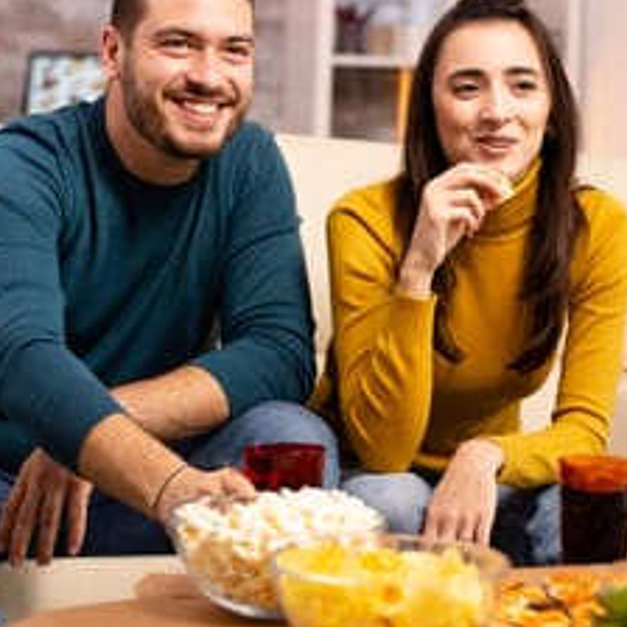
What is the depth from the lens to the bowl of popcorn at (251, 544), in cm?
164.8
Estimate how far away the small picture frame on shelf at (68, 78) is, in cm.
585.5
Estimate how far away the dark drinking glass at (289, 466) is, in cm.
176.2
